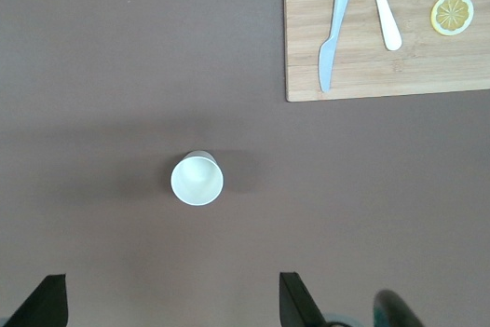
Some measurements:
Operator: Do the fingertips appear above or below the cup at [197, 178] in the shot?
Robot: below
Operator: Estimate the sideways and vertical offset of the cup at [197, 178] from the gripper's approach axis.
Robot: right: 16 millimeters; down: 35 millimeters
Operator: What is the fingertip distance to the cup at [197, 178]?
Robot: 405 millimeters
